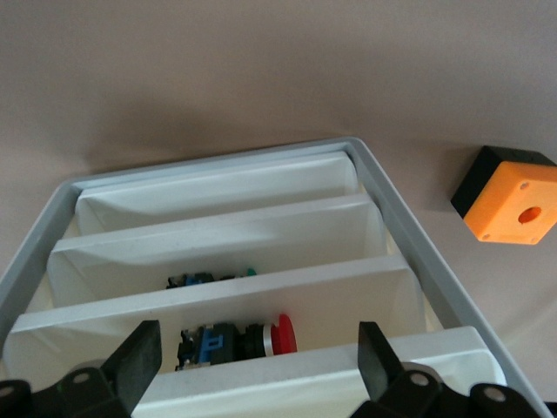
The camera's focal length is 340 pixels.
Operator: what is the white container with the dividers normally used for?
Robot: it's used to store and sort small items in separate compartments.
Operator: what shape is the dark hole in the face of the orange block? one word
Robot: round
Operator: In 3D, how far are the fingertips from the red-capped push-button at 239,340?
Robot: ~7.0 centimeters
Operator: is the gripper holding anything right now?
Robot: no, its black fingers are apart with nothing visible between them.
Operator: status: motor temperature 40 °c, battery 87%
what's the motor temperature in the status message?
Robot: 40 °c
